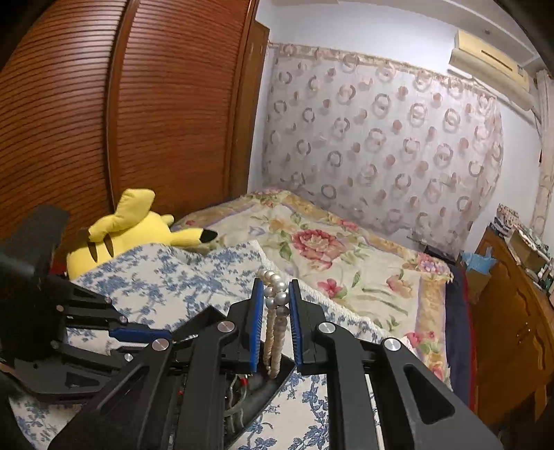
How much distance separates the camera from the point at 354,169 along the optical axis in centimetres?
175.1

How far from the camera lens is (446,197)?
1376 mm

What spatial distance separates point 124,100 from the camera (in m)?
0.528

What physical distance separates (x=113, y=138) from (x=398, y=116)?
191.0 cm

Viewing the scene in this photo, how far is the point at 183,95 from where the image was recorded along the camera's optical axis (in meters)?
0.752

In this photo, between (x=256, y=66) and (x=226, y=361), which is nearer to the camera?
(x=226, y=361)

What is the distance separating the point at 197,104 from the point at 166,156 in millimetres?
296

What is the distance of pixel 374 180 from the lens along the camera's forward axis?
169.5 centimetres

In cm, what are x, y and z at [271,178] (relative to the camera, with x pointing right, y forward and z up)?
(-4.7, 221.9, 58.6)

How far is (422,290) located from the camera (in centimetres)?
79.7

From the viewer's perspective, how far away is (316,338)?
7.5cm

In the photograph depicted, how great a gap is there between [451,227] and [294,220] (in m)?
1.476

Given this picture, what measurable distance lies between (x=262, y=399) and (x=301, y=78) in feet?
7.237

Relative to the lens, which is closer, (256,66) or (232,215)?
(232,215)

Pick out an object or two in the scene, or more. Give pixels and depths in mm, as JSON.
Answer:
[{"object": "pearls", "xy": [279, 296], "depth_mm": 111}]

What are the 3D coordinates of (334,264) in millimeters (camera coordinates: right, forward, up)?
(259, 907, -136)

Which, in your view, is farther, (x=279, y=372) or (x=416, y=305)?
(x=416, y=305)

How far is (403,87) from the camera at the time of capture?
122.2cm
